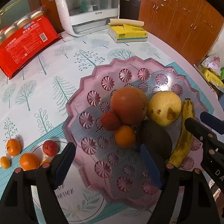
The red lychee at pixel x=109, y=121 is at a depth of 17.1 centimetres.
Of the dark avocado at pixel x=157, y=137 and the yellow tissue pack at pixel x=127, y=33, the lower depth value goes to the dark avocado.
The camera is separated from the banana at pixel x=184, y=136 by 15.2 centimetres.
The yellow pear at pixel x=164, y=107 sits 16.8 centimetres from the camera.
